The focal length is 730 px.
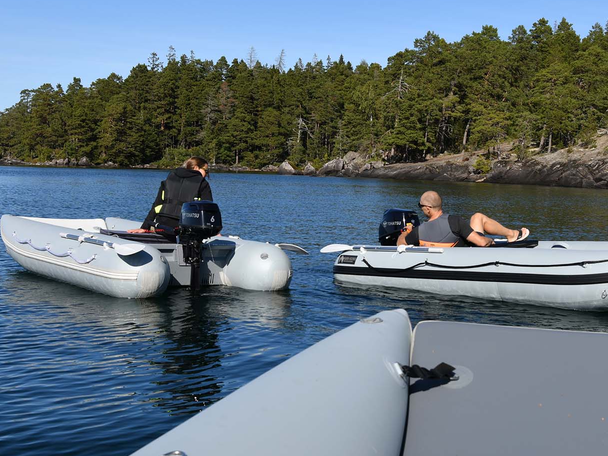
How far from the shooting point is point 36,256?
36.8 feet

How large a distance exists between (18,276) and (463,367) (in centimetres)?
1005

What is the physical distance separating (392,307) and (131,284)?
10.7ft

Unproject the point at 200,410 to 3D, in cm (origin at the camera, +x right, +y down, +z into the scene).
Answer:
(-74, 133, 545)

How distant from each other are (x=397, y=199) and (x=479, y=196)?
19.1 ft

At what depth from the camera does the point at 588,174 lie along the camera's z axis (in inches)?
2206

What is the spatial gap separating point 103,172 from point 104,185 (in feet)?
105

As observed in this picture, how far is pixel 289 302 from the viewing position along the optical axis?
9.72m

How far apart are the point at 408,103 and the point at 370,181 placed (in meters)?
15.5

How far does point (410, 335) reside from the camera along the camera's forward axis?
11.4ft

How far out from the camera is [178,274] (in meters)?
10.3

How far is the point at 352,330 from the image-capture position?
332 centimetres

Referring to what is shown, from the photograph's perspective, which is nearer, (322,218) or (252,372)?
(252,372)

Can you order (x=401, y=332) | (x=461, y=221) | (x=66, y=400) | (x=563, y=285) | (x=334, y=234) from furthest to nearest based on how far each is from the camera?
(x=334, y=234) > (x=461, y=221) > (x=563, y=285) > (x=66, y=400) > (x=401, y=332)

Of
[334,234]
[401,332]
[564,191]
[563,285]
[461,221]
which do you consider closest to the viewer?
[401,332]

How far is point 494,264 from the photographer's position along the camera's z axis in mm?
9343

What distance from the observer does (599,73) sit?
71.7 meters

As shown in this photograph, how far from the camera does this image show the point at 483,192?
44.9m

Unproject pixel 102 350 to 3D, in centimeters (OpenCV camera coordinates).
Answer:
(-188, 116, 716)

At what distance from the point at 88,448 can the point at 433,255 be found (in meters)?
6.25

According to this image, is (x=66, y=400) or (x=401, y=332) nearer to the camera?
(x=401, y=332)

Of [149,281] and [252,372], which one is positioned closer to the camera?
[252,372]

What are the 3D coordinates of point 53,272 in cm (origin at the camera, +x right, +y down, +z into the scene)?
(-356, 64, 1099)
